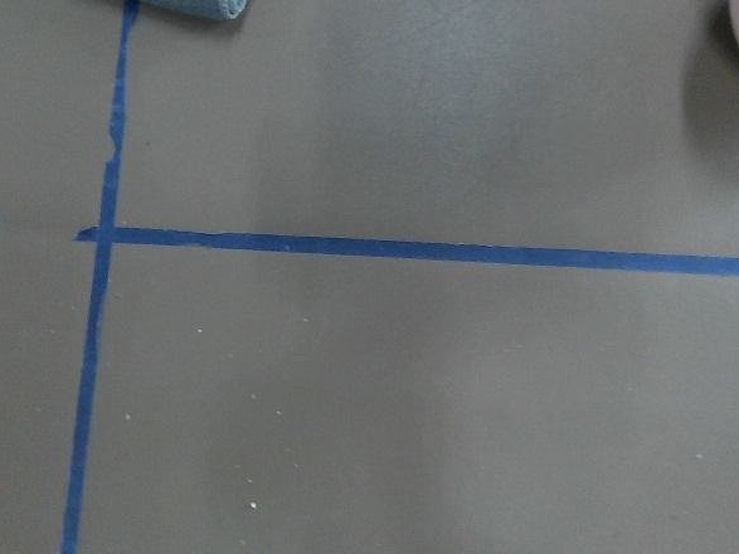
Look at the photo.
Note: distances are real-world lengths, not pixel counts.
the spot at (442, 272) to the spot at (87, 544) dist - 26.4 cm
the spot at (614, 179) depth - 33.2 cm
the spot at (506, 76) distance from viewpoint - 34.3 cm
